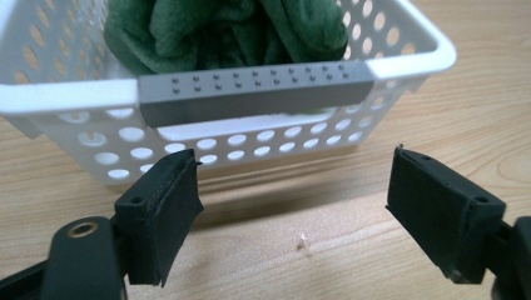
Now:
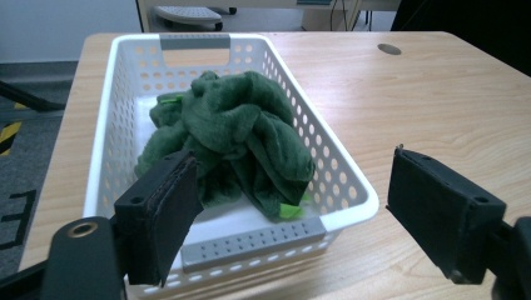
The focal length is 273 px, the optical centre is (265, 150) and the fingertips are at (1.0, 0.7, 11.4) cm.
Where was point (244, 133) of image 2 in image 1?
out of view
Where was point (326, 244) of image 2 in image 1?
[359, 136]
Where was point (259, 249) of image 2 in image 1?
[271, 91]
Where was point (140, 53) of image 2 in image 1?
out of view
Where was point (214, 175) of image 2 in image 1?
[210, 45]
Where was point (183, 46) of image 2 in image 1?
out of view
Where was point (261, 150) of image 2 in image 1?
[274, 1]
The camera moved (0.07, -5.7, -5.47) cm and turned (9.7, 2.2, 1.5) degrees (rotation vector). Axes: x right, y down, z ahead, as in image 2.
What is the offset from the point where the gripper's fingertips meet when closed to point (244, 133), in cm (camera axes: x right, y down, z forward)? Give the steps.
Same point in image 1: out of view, so can't triangulate
Estimated depth ~ 19.8 cm
Right of the camera = (x - centre x) * depth / focal length = (244 - 265) * 19.8 / 273 = -1.5 cm
Down from the camera = (y - centre y) * depth / focal length = (133 - 150) * 19.8 / 273 = -1.2 cm
From the fingertips = (right, down, depth) - fingertips = (-1.5, -1.2, 19.8) - (1.0, 0.7, 11.4) = (-2.5, -1.9, 8.4) cm
Between the fingers? no
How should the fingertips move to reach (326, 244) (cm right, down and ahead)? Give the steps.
Same point in image 1: (359, 136)
Lens distortion: small
Corrected for the turn = (359, 136) rotated by (-9.7, -2.2, -1.5) degrees = (348, 180)
Disparity in y = 180 - 244 = -64 px
Pixels from centre = 180 - 150 = 30 px
Depth = (focal length * move down - pixels from centre * move ahead) / disparity = (273 * (-5.7) - 30 * (-5.47)) / (-64) = (-1556.1 - (-164.1)) / (-64) = -1392 / (-64) = 21.8 cm
Right of the camera = (x - centre x) * depth / focal length = (326 - 265) * 21.8 / 273 = 4.9 cm
Down from the camera = (y - centre y) * depth / focal length = (244 - 150) * 21.8 / 273 = 7.5 cm
From the fingertips = (right, down, depth) - fingertips = (4.9, 7.5, 21.8) - (1.0, 0.7, 11.4) = (3.9, 6.8, 10.4) cm
Between the fingers? no
